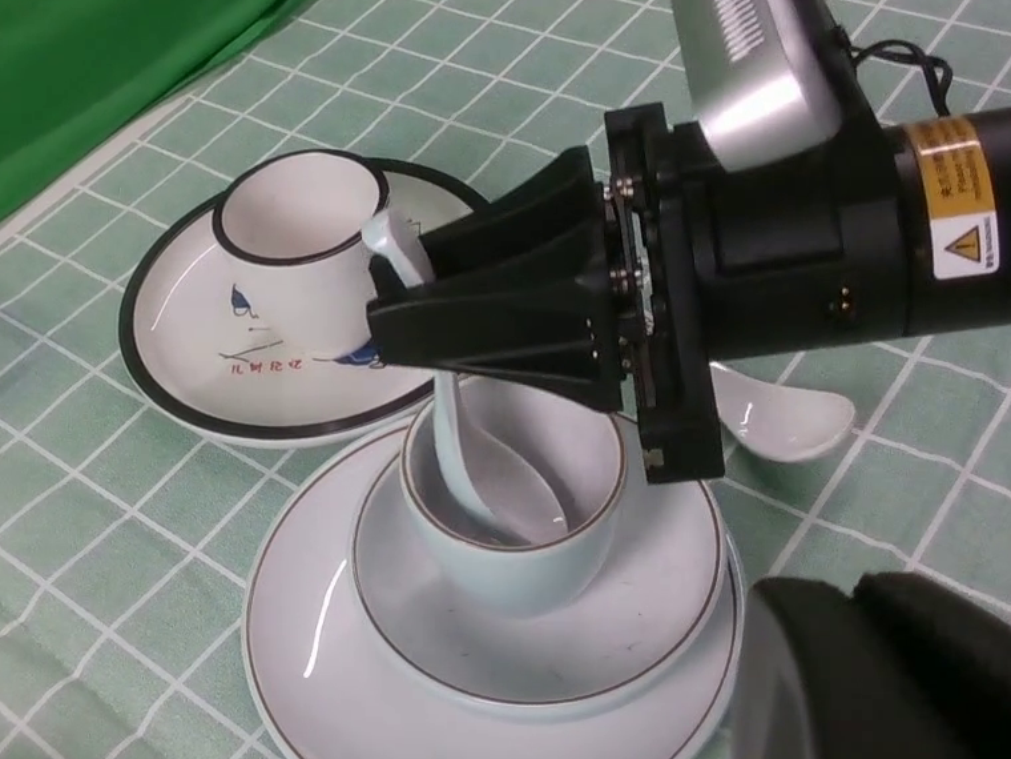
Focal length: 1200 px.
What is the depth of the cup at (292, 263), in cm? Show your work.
Actual size ≈ 8.3 cm
Edge pixels: (283, 337), (308, 151)
Size in pixels = √((308 - 283)² + (337 - 151)²) = 188 px
Distance = focal length × actual size / size in pixels = 1200 × 8.3 / 188 = 53.0 cm
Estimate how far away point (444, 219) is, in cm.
59.4
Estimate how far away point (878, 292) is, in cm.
29.8
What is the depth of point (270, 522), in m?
0.502
